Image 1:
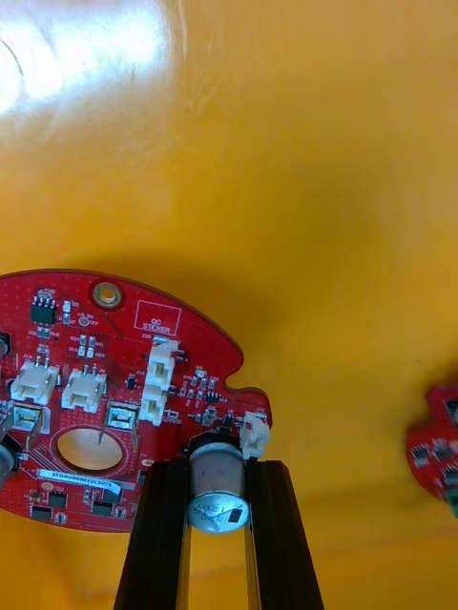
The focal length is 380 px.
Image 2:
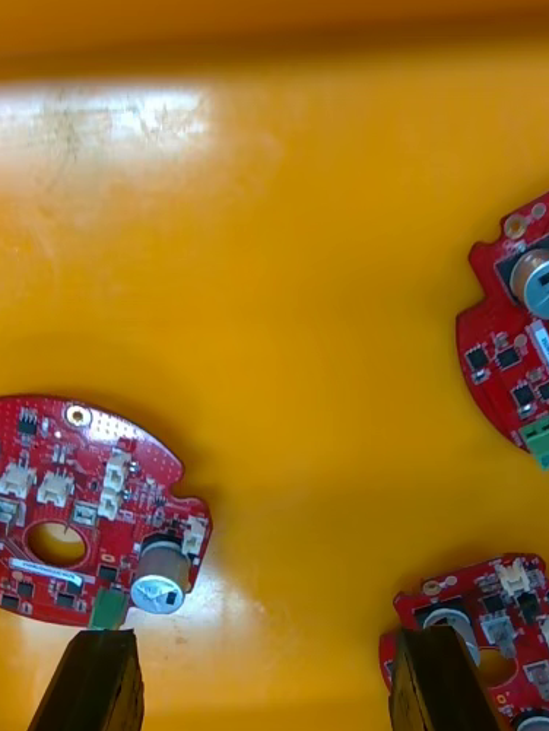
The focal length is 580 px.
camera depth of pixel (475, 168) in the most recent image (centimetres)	16
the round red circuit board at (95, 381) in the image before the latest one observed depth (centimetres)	9
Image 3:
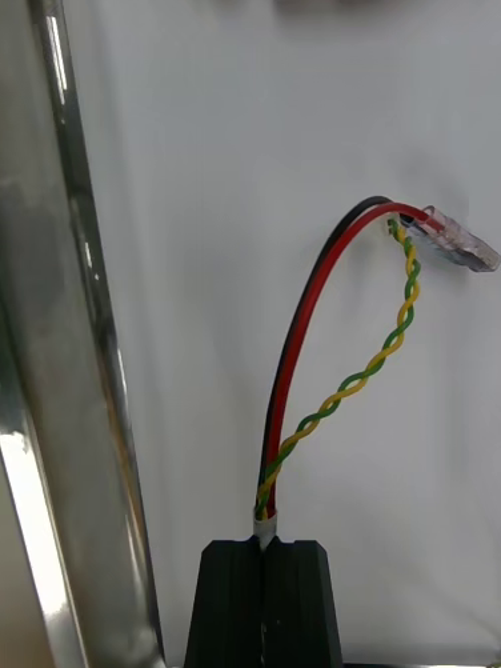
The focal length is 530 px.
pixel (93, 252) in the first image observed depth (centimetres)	11
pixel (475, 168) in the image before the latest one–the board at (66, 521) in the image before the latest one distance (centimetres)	16
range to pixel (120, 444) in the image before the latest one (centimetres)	17
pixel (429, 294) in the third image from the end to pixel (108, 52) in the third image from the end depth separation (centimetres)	3
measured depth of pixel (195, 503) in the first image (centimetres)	9
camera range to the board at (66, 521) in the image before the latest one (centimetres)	18
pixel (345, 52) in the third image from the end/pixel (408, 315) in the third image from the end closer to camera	pixel (345, 52) in the third image from the end
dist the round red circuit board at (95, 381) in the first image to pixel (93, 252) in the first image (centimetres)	4
